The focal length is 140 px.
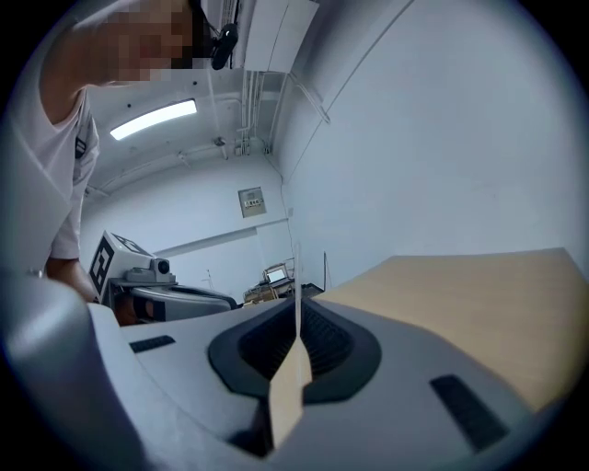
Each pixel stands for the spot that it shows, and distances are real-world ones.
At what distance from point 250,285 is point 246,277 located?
184mm

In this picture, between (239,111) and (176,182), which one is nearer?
(239,111)

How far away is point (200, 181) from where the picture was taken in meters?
2.285

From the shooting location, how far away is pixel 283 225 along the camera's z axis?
2.701 meters

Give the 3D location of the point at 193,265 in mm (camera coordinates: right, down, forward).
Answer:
(-1939, 608, 2231)

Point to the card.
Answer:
(296,267)

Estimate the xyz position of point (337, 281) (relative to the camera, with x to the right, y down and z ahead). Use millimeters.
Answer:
(517, 627, 1692)

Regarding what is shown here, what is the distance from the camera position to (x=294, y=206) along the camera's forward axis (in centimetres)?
238.4

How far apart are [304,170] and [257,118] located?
1.239m

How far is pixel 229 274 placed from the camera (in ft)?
7.889

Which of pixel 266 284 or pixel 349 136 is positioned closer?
pixel 349 136

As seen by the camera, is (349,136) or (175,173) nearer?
(349,136)

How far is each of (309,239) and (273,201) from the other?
1.085 meters

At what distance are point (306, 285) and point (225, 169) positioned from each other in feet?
9.435

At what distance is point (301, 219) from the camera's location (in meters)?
2.259

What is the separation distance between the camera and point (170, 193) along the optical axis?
2.104 meters

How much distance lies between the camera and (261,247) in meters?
2.574

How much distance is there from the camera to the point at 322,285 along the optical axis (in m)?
2.130
